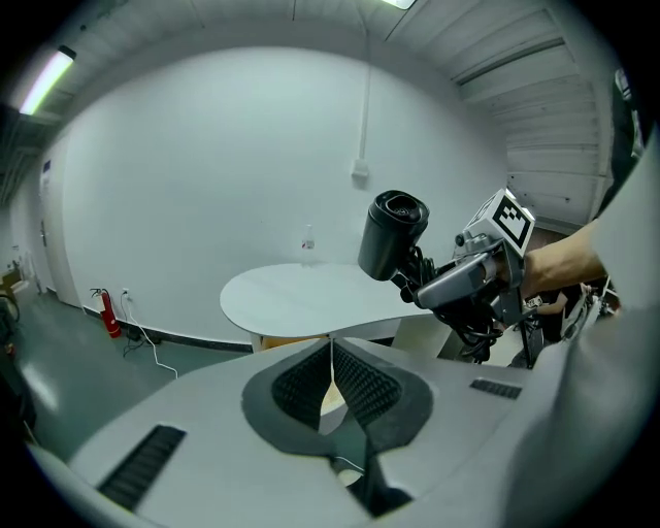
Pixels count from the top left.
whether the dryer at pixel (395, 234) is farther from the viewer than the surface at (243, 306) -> No
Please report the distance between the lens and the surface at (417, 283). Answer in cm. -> 17.9
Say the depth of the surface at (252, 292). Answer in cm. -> 53.1
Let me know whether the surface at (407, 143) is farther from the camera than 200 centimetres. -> No
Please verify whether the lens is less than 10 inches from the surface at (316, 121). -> No
